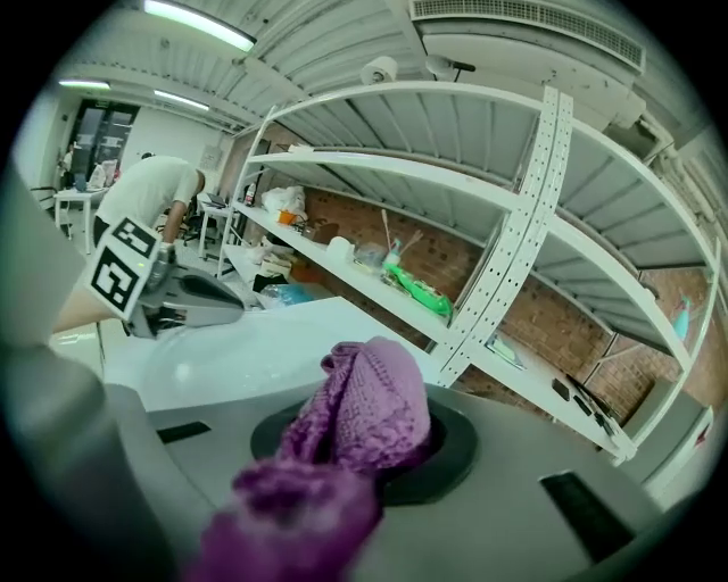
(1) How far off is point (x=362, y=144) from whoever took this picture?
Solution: 116.7 centimetres
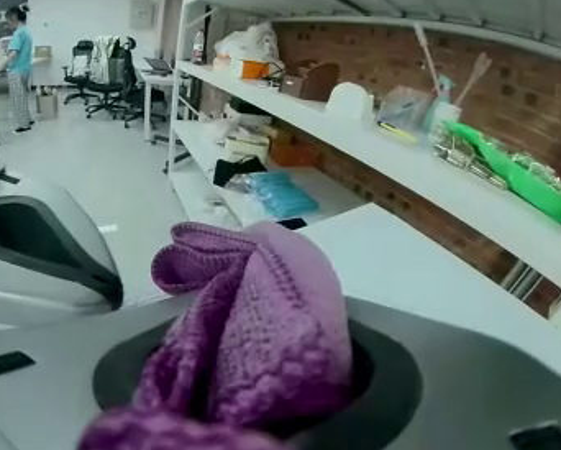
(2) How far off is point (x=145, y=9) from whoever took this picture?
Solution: 346.1 centimetres
